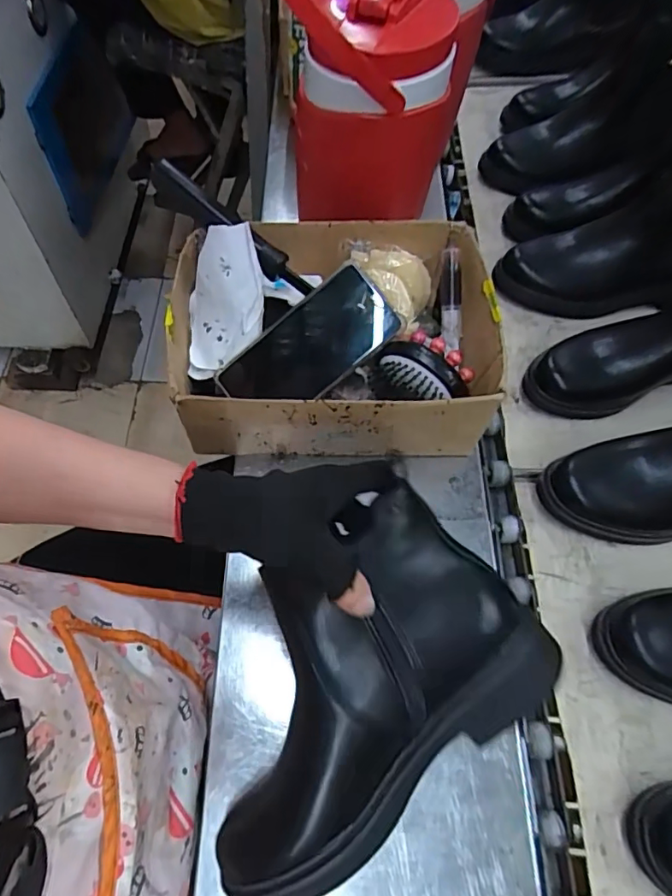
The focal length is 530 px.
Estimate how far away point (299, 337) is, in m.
0.473
